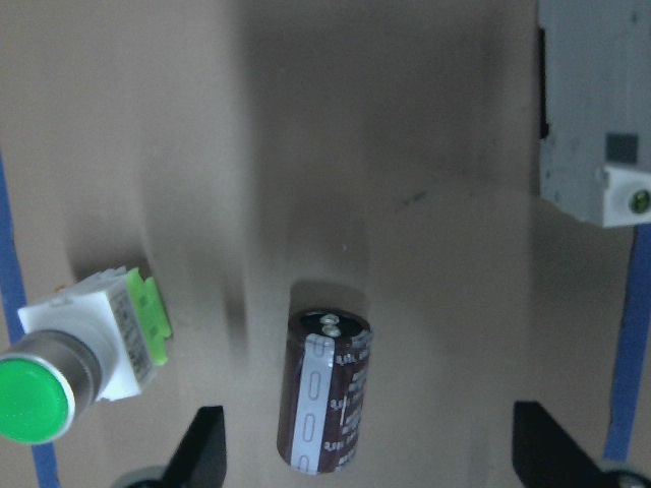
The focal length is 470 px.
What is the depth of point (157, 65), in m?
0.158
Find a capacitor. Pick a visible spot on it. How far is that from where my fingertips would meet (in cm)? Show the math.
Where the fingertips would meet: pixel (364, 414), depth ≈ 16.0 cm
Capacitor: pixel (329, 341), depth ≈ 15.1 cm
Ahead = object depth - fingertip depth = 15.1 - 16.0 = -0.9 cm
Right of the fingertips ≈ -1.2 cm
Down from the fingertips ≈ -2.7 cm
Distance = √(ahead² + right² + down²) = √((-0.9)² + (-1.2)² + (-2.7)²) = 3.1 cm
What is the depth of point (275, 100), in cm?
16.0
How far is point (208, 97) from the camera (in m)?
0.160
